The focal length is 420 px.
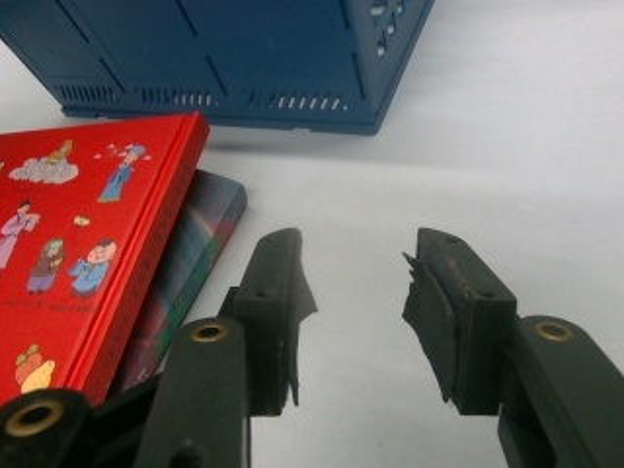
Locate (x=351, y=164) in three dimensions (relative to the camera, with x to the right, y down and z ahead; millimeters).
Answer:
(20, -35, 212)

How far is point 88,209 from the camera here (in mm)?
176

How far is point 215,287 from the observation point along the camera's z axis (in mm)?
191

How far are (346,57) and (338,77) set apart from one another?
12 mm

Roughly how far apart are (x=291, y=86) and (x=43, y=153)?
127mm

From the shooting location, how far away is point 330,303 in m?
0.17

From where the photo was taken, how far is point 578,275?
0.15m

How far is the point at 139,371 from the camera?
0.16 metres

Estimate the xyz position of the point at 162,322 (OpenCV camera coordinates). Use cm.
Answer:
(-5.9, 3.5, 16.8)

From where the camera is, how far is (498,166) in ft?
0.61

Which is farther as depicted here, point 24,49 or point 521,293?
point 24,49

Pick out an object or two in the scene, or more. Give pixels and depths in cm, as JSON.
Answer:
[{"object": "dark-covered book", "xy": [190, 264], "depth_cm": 18.0}]

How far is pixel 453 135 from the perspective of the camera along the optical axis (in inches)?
8.09

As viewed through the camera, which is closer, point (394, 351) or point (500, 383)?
point (500, 383)

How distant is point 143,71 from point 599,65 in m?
0.25

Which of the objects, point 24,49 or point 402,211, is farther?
point 24,49

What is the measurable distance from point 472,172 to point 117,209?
153 mm

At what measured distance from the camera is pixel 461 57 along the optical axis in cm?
23.8
